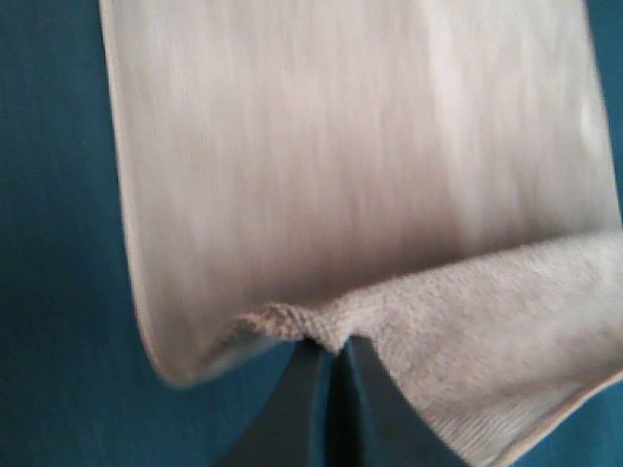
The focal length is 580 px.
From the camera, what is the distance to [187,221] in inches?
9.22

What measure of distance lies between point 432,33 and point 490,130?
0.065 metres

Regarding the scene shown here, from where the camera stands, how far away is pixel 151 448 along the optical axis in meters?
0.216

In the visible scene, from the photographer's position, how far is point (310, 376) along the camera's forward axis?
0.321ft

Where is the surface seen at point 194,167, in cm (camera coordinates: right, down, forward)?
(-4.7, -2.7, 23.8)

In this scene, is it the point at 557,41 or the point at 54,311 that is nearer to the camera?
the point at 54,311

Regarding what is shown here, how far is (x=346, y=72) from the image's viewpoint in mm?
285

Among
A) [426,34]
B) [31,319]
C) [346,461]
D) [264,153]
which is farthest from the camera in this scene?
[426,34]

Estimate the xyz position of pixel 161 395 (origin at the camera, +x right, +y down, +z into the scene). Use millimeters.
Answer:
(-56, 60, 221)

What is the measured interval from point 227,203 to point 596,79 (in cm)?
29.6

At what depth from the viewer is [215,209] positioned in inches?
9.49

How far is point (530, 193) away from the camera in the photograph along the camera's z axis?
1.141 feet

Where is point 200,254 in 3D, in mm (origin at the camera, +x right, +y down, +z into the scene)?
(-44, 9, 235)

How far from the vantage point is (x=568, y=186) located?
0.369m

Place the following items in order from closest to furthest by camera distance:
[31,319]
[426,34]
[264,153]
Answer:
[31,319]
[264,153]
[426,34]

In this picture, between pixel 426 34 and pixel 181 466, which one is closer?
pixel 181 466

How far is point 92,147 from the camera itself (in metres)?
0.217

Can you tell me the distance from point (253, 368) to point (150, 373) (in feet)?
0.135

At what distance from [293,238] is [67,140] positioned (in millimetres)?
98

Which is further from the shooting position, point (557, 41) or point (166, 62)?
point (557, 41)

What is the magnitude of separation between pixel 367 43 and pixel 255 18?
6.2 cm

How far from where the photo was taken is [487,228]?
0.323 m

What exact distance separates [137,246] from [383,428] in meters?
0.160
